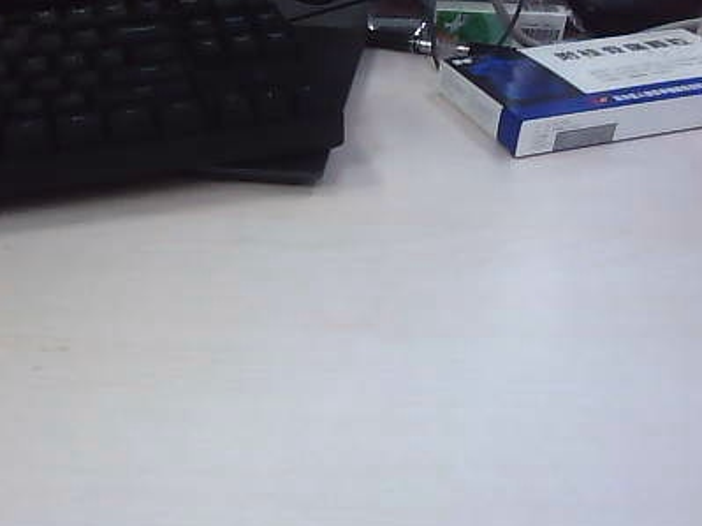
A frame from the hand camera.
> Estimate the real-world distance between the surface at (632, 447) and the surface at (102, 48). [inches] Roughly is fine. Use a full sentence.
In the real scene, the surface at (632, 447) and the surface at (102, 48) are separated by 13 inches, point to point.
> Let me know the depth of the surface at (389, 145). [inches] Roughly is fine. Tell me briefly.
The surface at (389, 145) sits 18 inches from the camera.
> Say the depth of the surface at (102, 48). [inches] Roughly is fine. Use a full sentence.
In this image, the depth of the surface at (102, 48) is roughly 17 inches.
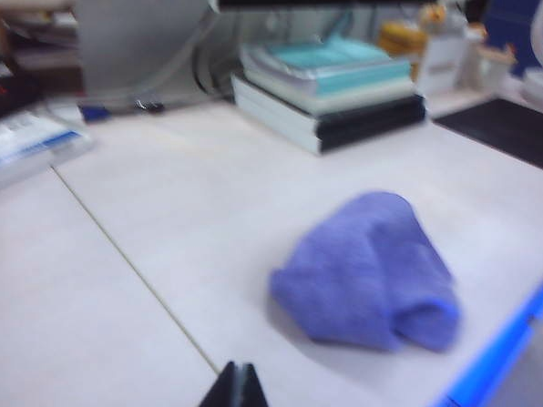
> Estimate the real-world distance between the surface at (47, 175) and the surface at (57, 239). [inches] Roughly is fine. Use a full sentence.
In the real scene, the surface at (47, 175) and the surface at (57, 239) are separated by 5 inches, point to point.
> Let me know the depth of the surface at (291, 198). [inches] Roughly is fine. Tell me briefly.
The surface at (291, 198) sits 20 inches from the camera.
> Say the depth of the surface at (57, 239). [inches] Roughly is fine. Use a full sentence.
In this image, the depth of the surface at (57, 239) is roughly 16 inches.
